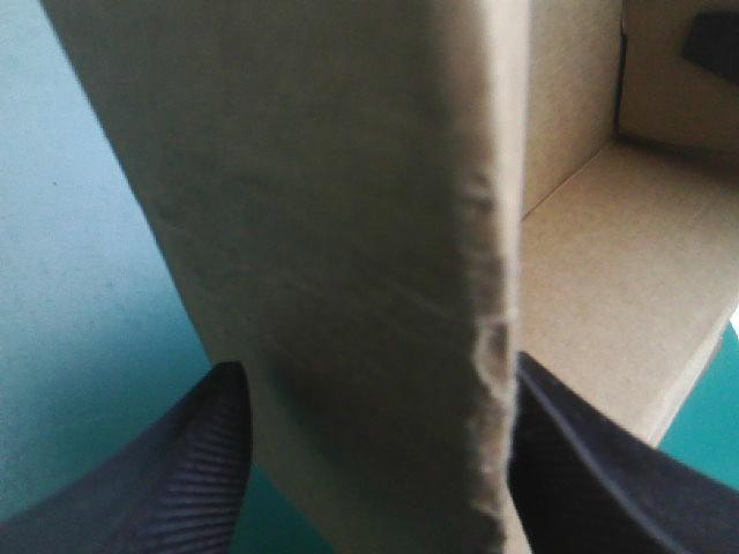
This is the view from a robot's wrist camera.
Depth ordering question: the spot at pixel <21, 125> in front of the spot at pixel <529, 426> relative to the camera? Return a boolean.
false
Tell me the distance from the viewpoint to the spot at pixel <516, 447>.
4.1 inches
The spot at pixel <66, 506> is how far from the camera?
2.7 inches
The spot at pixel <52, 518> is how far from the camera?
2.6 inches
The spot at pixel <676, 499> is how far from the camera?
2.6 inches
Roughly how far is the spot at pixel <529, 426> from the spot at pixel <676, 499> in the actual scene?
1.3 inches
What's the 3D distance the spot at pixel <66, 506> to the spot at pixel <516, 447>?
2.8 inches
